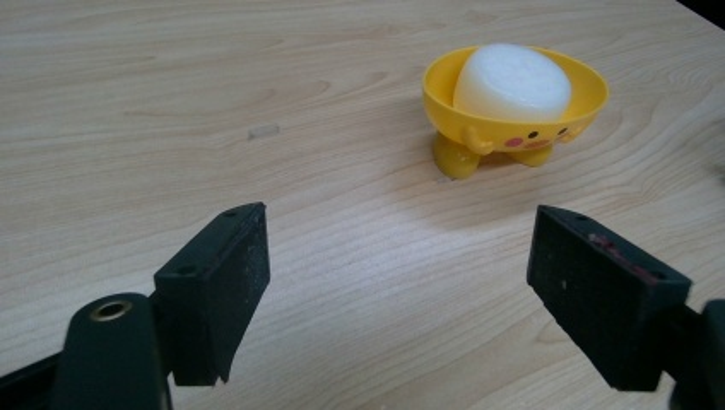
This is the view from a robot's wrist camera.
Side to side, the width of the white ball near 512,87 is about 0.06m.
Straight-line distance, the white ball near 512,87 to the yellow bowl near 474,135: 0.03m.
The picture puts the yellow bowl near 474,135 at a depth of 0.21m.
